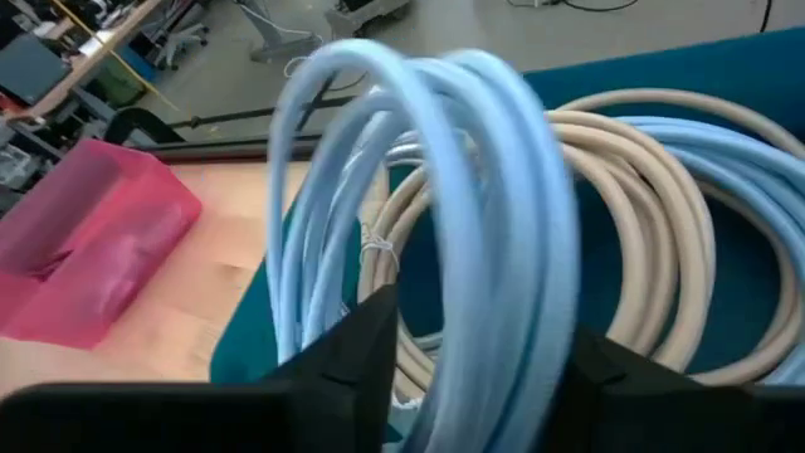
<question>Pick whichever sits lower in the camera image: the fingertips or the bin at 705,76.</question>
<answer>The fingertips</answer>
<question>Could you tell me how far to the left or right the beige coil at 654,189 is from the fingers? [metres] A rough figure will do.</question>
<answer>Right: 0.08 m</answer>
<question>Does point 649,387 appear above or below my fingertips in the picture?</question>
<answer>Below</answer>
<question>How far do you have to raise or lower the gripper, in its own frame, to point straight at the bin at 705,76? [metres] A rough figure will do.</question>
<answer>Up: 0.06 m</answer>
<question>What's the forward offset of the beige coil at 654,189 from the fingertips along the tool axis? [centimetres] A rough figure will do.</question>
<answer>5 cm</answer>
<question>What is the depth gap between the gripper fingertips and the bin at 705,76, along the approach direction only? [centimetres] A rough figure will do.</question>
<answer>9 cm</answer>
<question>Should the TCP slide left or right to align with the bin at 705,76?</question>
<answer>Right</answer>
